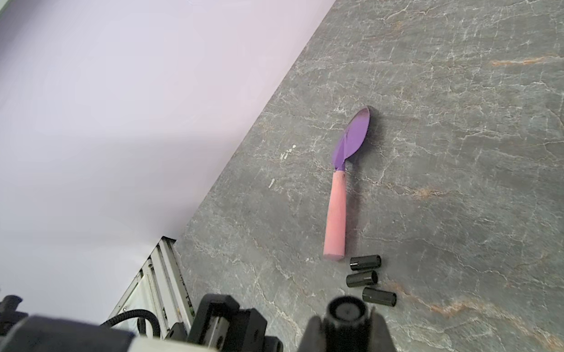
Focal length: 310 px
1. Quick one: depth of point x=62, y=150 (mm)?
Depth: 569 millimetres.
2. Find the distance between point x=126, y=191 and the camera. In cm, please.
The camera is 63.3 centimetres from point x=126, y=191.
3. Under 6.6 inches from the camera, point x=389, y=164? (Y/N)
N.
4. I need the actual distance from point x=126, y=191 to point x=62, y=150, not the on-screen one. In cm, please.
roughly 11.2 centimetres
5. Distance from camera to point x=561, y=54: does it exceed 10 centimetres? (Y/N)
Y.
